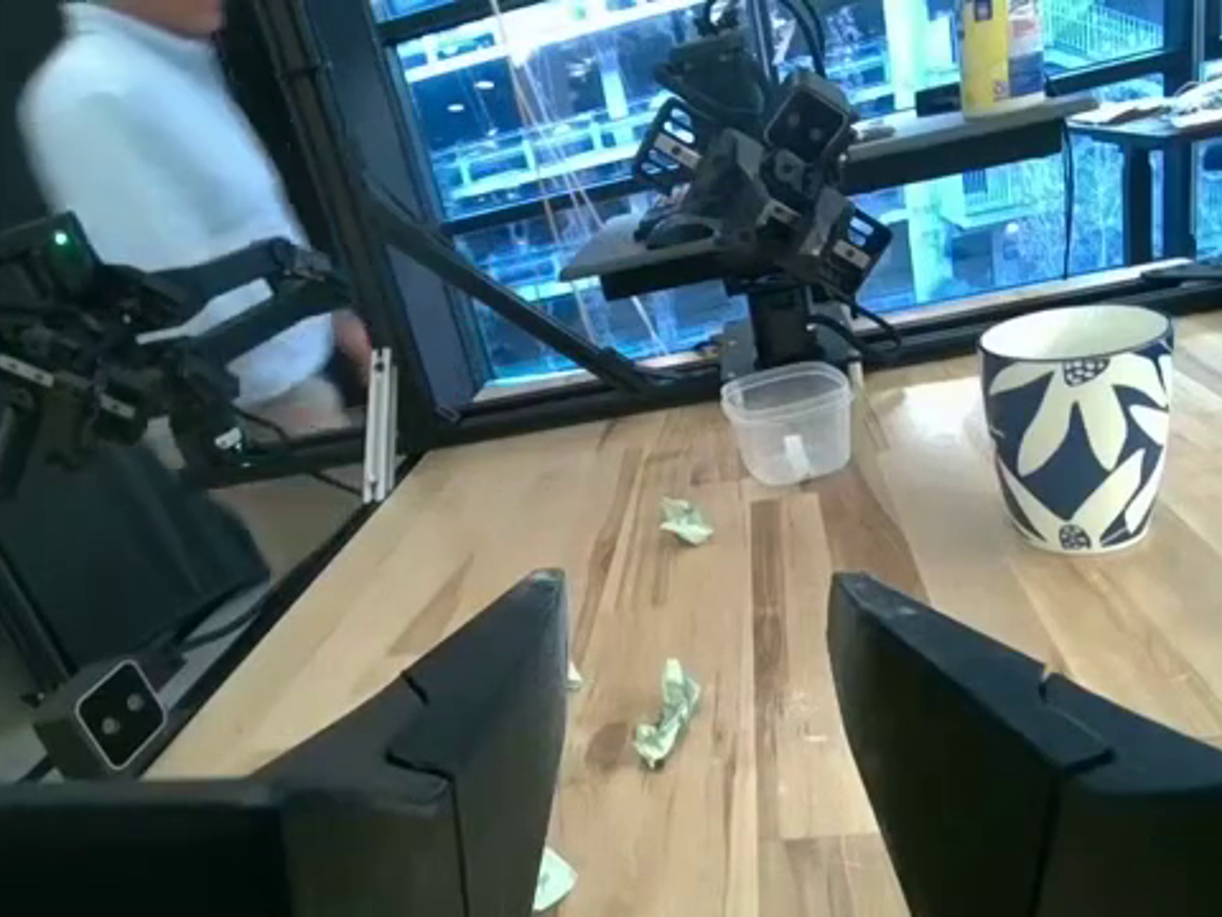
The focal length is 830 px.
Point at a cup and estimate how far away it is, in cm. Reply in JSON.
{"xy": [1078, 360], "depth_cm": 36.7}
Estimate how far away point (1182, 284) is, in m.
0.676
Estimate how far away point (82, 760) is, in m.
0.392
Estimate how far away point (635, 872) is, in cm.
29.2
